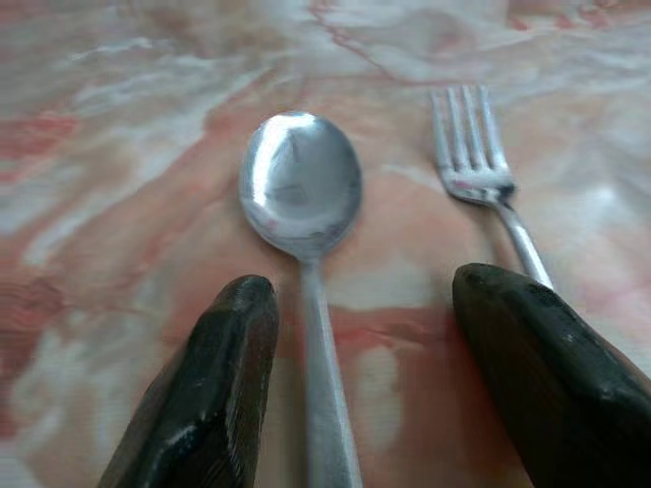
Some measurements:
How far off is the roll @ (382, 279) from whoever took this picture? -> No roll in this image
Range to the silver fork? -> About 14.6 cm
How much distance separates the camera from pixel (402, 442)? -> About 8.8 cm
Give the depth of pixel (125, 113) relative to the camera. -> About 20.8 cm
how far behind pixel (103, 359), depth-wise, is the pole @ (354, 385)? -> Pole not found
